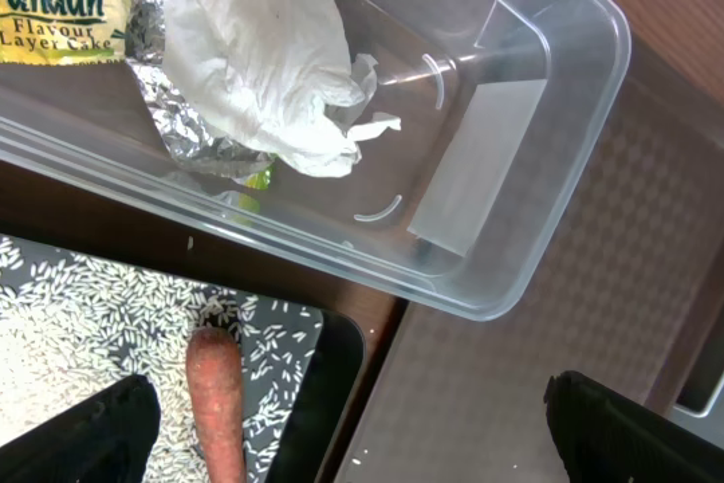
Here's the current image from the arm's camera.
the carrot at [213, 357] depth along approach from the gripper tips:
9.4 cm
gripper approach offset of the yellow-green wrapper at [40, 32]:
11.9 cm
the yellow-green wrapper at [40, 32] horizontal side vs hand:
left
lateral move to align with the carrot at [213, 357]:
6.5 cm left
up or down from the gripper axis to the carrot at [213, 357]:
down
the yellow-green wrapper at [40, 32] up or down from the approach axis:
up
